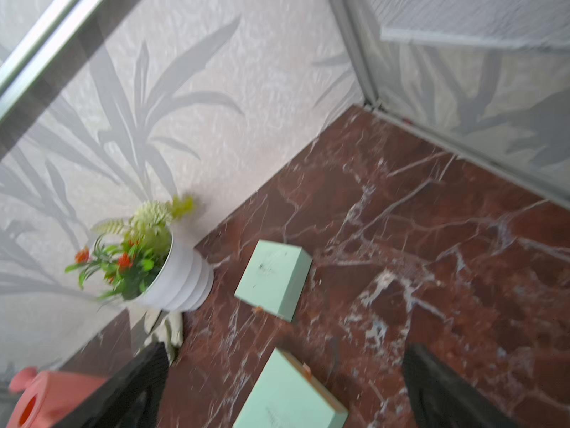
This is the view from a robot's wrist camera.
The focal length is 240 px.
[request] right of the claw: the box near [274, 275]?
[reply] no
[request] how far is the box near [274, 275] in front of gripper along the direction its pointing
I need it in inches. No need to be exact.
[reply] Around 8 inches forward.
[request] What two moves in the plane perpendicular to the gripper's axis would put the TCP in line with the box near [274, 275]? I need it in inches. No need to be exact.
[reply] You'd move 1 inch left and 6 inches down.
